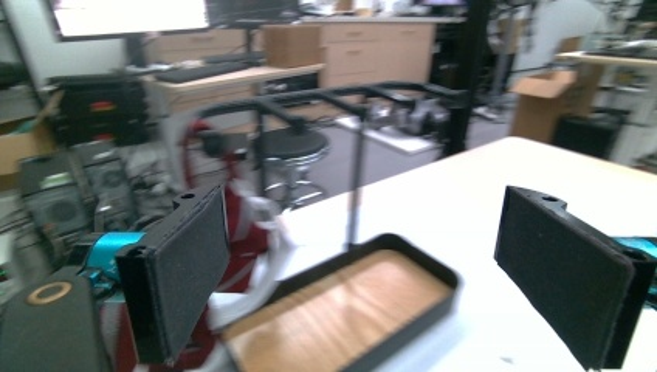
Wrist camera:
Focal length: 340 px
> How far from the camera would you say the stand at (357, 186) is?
0.30m
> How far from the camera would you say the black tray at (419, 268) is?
0.34m
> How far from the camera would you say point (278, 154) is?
1.23m
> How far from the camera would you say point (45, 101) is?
2.12m
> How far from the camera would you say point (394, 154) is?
2.35m
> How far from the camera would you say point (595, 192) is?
0.51m
